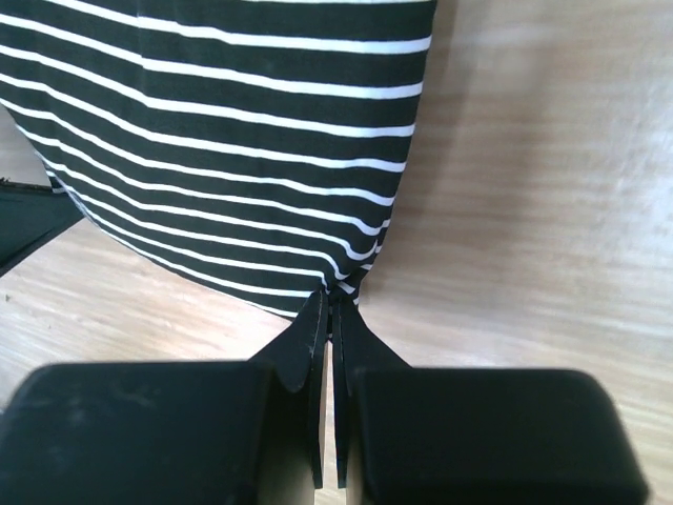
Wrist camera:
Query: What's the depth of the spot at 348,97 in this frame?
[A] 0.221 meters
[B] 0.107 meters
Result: [B] 0.107 meters
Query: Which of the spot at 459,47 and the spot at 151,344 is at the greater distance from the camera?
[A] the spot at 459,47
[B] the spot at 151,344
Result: [B] the spot at 151,344
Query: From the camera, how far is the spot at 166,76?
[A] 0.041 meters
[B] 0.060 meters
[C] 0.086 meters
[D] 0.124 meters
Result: [D] 0.124 meters
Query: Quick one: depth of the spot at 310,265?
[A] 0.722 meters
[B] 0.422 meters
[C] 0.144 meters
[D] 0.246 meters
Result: [C] 0.144 meters
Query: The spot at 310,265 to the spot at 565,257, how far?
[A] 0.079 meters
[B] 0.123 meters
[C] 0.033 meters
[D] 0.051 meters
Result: [A] 0.079 meters
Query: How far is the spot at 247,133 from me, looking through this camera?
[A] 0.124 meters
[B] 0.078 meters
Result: [A] 0.124 meters
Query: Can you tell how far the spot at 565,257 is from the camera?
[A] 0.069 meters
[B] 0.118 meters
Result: [B] 0.118 meters
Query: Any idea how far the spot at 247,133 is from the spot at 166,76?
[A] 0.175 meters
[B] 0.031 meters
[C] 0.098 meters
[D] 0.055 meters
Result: [B] 0.031 meters
